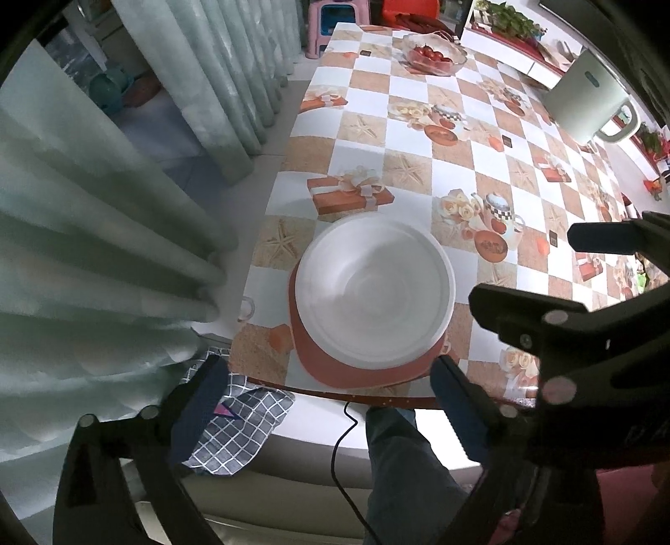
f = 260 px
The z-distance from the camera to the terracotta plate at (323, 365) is 21.1 centimetres.
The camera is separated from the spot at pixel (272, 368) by 25.1 centimetres.
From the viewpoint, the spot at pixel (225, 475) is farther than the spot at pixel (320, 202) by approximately 20.7 centimetres.
